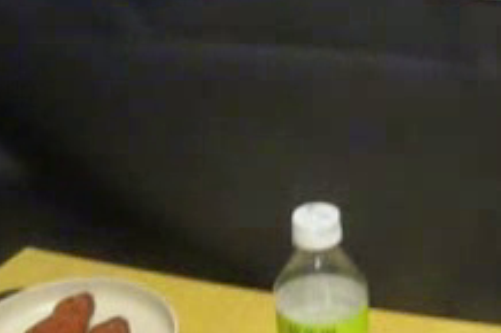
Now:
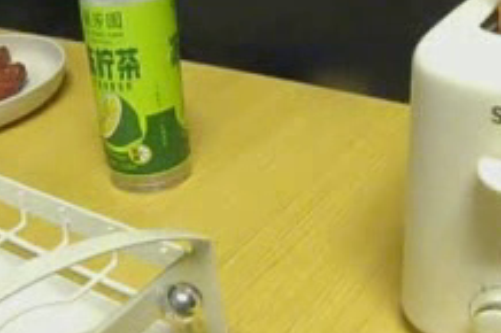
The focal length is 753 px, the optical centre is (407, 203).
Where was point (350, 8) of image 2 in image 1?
[438, 236]
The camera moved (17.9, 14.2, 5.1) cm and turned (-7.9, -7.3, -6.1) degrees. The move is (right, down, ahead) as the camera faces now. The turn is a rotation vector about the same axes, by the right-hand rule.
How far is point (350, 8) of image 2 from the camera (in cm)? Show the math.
Match in image 1: (438, 236)
Lens distortion: too large to triangulate
Depth by eye: about 66.3 cm
